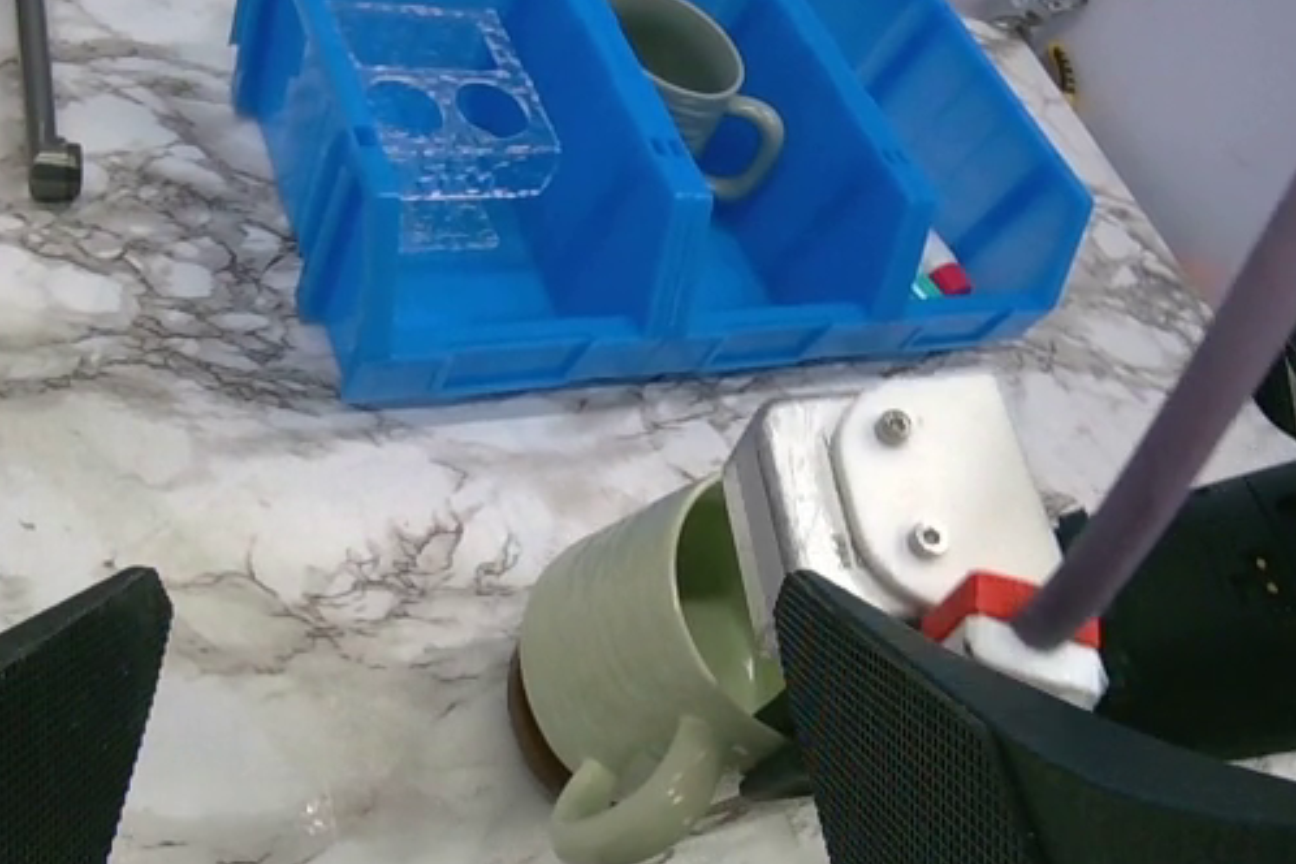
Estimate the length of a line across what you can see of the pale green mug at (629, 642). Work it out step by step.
Actual span ~ 9.8 cm
Endpoints: (595, 533), (689, 826)
Apparent span = sqrt((689 - 595)**2 + (826 - 533)**2) = 308 px
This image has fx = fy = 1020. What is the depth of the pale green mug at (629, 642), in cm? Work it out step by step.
Depth = focal length * actual span / apparent span = 1020 * 9.8 / 308 = 32.5 cm
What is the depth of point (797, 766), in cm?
27.7
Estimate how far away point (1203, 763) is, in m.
0.079
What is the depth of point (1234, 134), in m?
0.836
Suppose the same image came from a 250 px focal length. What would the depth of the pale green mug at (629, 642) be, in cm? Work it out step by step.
Depth = focal length * actual span / apparent span = 250 * 9.8 / 308 = 8.0 cm
